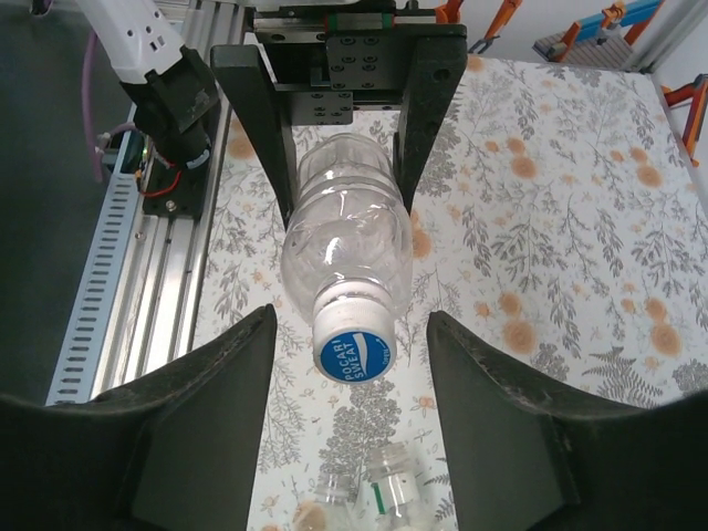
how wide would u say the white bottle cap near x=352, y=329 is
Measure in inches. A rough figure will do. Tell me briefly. Just about 1 in.
